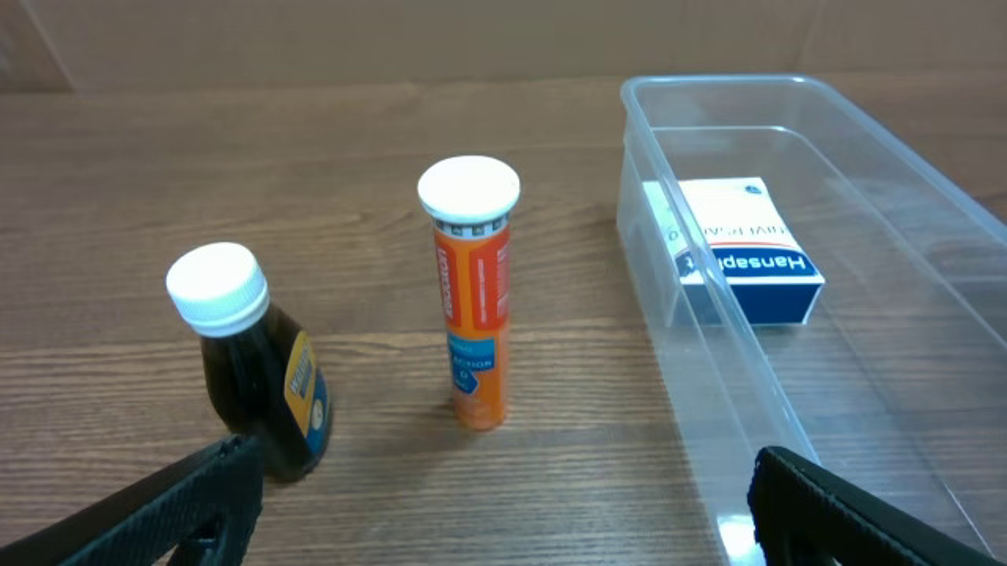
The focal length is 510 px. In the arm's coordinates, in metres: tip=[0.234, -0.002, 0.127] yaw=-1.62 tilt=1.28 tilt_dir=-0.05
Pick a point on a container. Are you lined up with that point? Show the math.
Container: pixel (858, 387)
Where the gripper would land, going straight down: below the picture
Error right in the picture: about 0.191 m
Error up in the picture: about 0.117 m
Picture right, in the arm's axes = (cos(yaw), sin(yaw)) = (cos(-1.62), sin(-1.62)) = (-0.049, -0.999)
Picture up, in the arm's axes = (-sin(yaw), cos(yaw)) = (0.999, -0.049)
Move = error right * picture right + error up * picture up = 0.191 * (-0.049, -0.999) + 0.117 * (0.999, -0.049) = (0.108, -0.197) m
Target = tip + move = (0.234, -0.002) + (0.108, -0.197) = (0.342, -0.199) m
Distance to move = sqrt(0.108^2 + (-0.197)^2) = 0.225 m
Lined up (within 0.02 m)? 0.225 >= 0.02, so no
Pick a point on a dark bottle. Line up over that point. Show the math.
Dark bottle: pixel (268, 390)
Where the gripper would land, going straight down: below the picture
Error right in the picture: about -0.089 m
Error up in the picture: about 0.069 m
Picture right, in the arm's axes = (cos(yaw), sin(yaw)) = (cos(-1.62), sin(-1.62)) = (-0.049, -0.999)
Picture up, in the arm's axes = (-sin(yaw), cos(yaw)) = (0.999, -0.049)
Move = error right * picture right + error up * picture up = -0.089 * (-0.049, -0.999) + 0.069 * (0.999, -0.049) = (0.073, 0.086) m
Target = tip + move = (0.234, -0.002) + (0.073, 0.086) = (0.307, 0.084) m
Distance to move = sqrt(0.073^2 + 0.086^2) = 0.113 m
Lined up before the move (within 0.02 m)? 0.113 >= 0.02, so no
